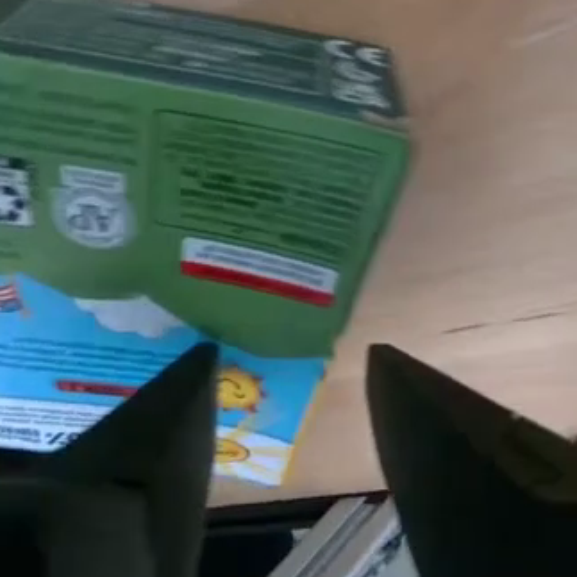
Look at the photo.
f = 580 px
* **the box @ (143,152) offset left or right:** 22 millimetres left
